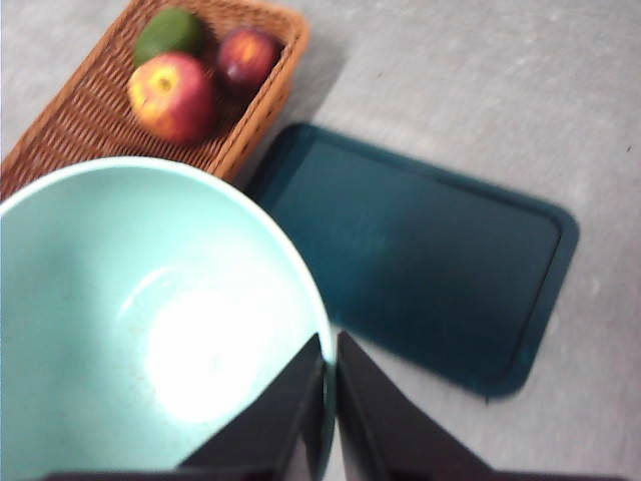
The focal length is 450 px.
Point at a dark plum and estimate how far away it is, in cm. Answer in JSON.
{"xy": [245, 55], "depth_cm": 38.5}
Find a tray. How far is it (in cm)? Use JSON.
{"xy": [431, 252], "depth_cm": 36.3}
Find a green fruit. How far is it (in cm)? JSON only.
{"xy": [168, 33], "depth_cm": 41.2}
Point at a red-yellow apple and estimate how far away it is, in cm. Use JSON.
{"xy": [171, 95], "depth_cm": 37.6}
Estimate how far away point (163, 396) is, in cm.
15.5
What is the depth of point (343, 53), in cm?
45.8
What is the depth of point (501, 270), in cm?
34.8
